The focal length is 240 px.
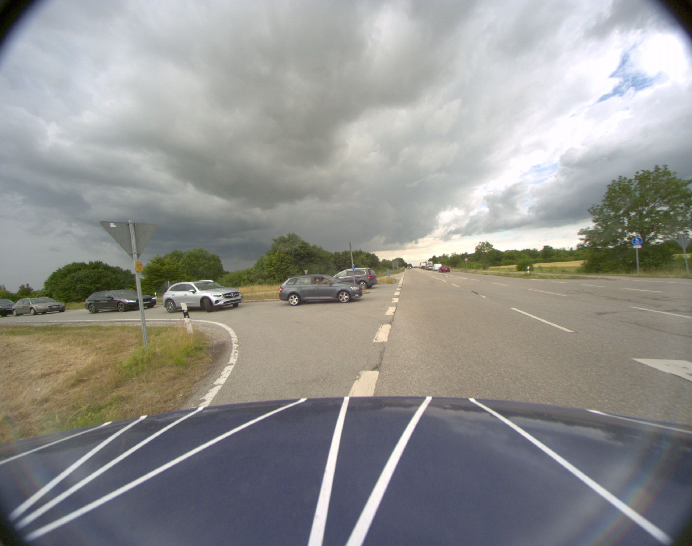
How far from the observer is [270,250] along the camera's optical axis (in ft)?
155

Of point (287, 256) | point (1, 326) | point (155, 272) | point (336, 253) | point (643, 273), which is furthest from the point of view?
point (336, 253)

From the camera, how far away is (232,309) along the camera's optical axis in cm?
1307

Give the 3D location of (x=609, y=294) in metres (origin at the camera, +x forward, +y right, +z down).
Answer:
(10.69, 11.55, 0.83)

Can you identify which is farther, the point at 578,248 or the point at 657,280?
the point at 578,248

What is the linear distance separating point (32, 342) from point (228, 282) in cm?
3130

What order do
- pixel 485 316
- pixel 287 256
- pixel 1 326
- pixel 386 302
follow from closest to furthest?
pixel 485 316
pixel 386 302
pixel 1 326
pixel 287 256

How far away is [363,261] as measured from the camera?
180 feet

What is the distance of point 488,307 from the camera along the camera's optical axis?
29.4ft

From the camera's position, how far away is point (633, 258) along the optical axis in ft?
65.9

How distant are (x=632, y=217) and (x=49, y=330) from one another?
127 ft

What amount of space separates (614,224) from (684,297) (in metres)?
16.6

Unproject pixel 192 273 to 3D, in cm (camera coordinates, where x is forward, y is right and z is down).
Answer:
(4073, -2588, -33)

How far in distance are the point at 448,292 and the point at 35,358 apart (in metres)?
16.7

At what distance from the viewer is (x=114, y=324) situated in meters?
12.0

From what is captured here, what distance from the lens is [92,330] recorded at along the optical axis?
394 inches

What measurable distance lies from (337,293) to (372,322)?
366cm

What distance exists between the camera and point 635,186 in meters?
20.6

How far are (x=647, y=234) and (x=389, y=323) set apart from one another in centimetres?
2560

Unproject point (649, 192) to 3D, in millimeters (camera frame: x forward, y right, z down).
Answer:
(22144, 27506, -7575)

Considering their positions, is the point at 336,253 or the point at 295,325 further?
the point at 336,253

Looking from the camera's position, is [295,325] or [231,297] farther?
[231,297]

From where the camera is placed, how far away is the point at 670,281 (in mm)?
14526
